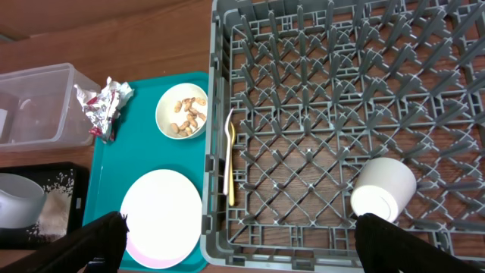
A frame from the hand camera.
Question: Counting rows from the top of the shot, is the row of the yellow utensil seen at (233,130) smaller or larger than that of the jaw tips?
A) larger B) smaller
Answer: B)

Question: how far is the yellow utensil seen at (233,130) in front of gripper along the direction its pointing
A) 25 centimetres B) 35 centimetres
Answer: B)

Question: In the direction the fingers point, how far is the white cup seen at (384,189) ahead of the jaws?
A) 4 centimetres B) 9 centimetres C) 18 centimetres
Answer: C)

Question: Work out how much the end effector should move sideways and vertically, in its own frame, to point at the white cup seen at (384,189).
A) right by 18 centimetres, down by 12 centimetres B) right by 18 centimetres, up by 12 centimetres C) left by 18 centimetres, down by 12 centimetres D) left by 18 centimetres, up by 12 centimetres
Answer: A)

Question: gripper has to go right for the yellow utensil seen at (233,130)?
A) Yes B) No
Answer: B)

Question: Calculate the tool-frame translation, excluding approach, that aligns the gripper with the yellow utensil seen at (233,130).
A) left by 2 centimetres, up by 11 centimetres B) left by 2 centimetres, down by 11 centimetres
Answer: B)

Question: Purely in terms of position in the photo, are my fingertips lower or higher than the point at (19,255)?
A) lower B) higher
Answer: B)

